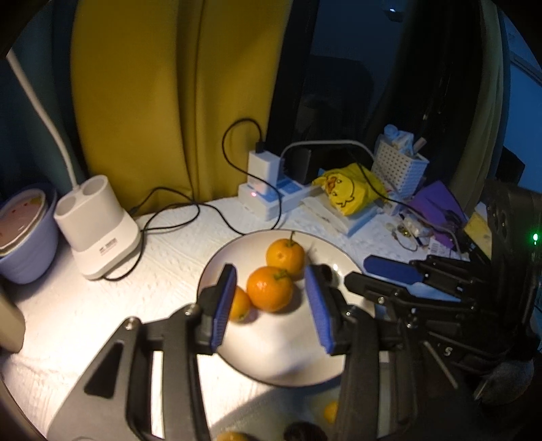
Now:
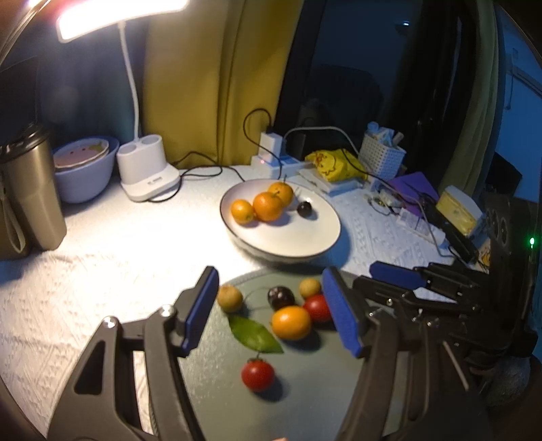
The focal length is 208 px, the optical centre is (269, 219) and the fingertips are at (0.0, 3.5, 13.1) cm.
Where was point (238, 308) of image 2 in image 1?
out of view
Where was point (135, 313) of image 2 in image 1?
out of view
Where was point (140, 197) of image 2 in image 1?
[93, 275]
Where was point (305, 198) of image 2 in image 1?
[322, 258]
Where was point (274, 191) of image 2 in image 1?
[277, 263]
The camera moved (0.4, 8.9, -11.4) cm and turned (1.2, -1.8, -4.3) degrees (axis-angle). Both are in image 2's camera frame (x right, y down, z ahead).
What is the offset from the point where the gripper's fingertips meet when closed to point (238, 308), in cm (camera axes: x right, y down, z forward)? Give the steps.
Match in image 1: out of view, so can't triangulate
Depth by eye ≈ 18.8 cm
Right of the camera ≈ -2.9 cm
Down from the camera ≈ 8.7 cm
From the fingertips = (right, down, depth) − fingertips = (-2.9, 8.7, 18.8) − (0.0, 3.5, 13.1) = (-2.9, 5.2, 5.7) cm
Is that point where the fingertips would close? no
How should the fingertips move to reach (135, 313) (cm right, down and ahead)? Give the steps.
Match in image 1: out of view, so can't triangulate
Depth by eye ≈ 16.1 cm
Right of the camera ≈ -13.5 cm
Down from the camera ≈ 9.5 cm
From the fingertips = (right, down, depth) − fingertips = (-13.5, 9.5, 16.1) − (0.0, 3.5, 13.1) = (-13.5, 6.0, 3.0) cm
Is that point where the fingertips would close? no
